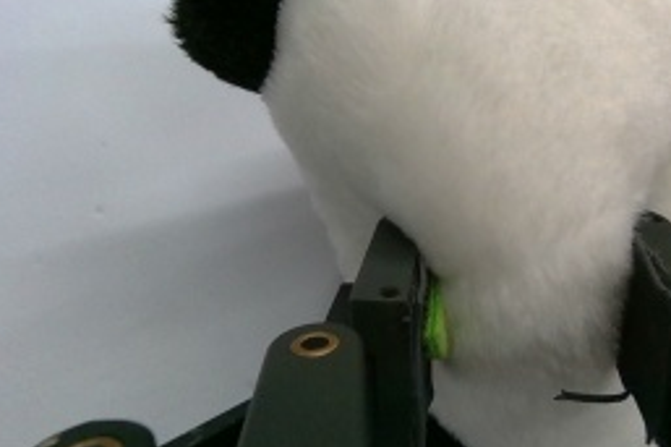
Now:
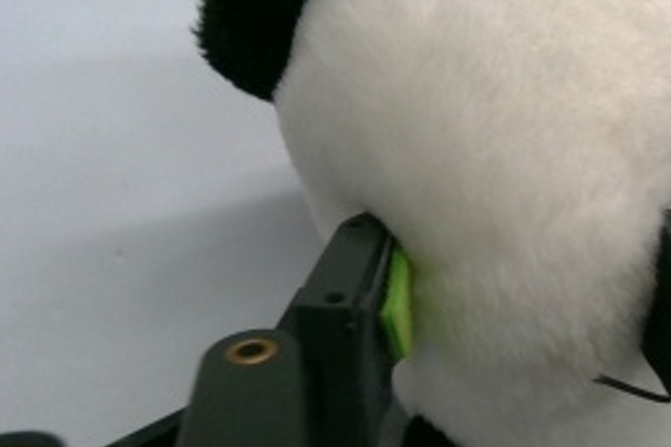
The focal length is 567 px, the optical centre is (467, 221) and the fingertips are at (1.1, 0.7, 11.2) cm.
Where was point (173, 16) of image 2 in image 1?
[141, 1]
